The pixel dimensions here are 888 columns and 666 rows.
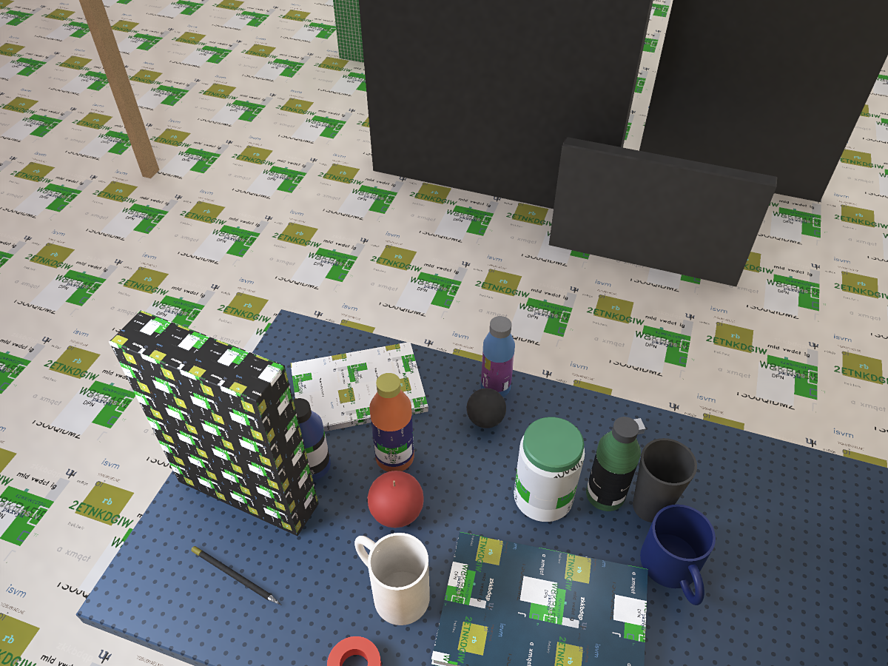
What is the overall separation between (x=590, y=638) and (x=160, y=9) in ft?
11.097

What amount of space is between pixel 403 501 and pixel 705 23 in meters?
1.835

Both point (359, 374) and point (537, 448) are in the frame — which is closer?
point (537, 448)

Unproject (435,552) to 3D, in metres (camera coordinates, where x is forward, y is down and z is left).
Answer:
(0.968, 0.280, 0.011)

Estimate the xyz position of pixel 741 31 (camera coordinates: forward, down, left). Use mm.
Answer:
(2165, -859, -846)

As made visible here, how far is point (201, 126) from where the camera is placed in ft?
9.043

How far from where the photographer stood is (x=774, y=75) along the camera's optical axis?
7.291 ft

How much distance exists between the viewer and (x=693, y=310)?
2141 millimetres

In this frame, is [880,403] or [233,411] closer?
[233,411]

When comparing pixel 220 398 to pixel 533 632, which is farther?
pixel 533 632

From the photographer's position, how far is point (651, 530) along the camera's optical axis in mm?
911

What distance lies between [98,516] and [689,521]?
4.403 feet

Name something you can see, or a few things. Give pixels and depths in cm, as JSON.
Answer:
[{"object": "cup", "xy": [667, 468], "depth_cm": 98.2}, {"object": "jar", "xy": [548, 468], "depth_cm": 90.2}]

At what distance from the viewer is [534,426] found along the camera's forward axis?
0.934 meters

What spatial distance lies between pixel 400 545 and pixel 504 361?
1.003 feet

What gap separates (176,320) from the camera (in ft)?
6.950

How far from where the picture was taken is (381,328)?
2.097 metres

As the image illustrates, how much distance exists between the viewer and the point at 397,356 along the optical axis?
116.8 centimetres
